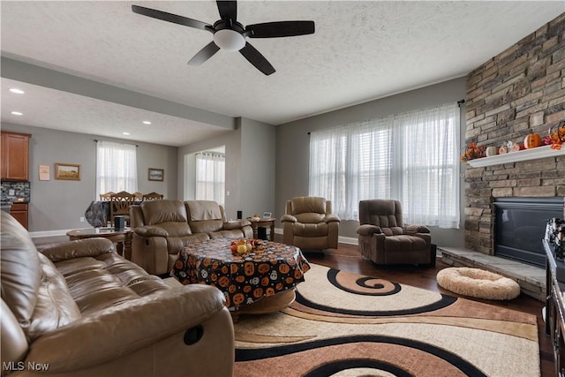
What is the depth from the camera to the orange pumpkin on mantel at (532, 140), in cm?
286.8
